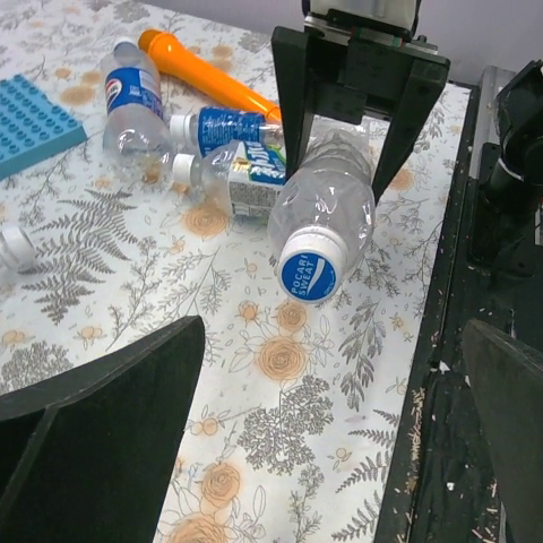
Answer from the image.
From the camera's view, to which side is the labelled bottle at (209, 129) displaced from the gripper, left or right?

Left

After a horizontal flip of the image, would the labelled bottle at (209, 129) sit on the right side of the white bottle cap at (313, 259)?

Yes

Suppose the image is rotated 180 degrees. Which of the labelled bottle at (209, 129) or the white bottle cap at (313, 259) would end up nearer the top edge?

The white bottle cap

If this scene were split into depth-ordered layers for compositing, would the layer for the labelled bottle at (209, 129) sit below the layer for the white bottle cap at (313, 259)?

Yes

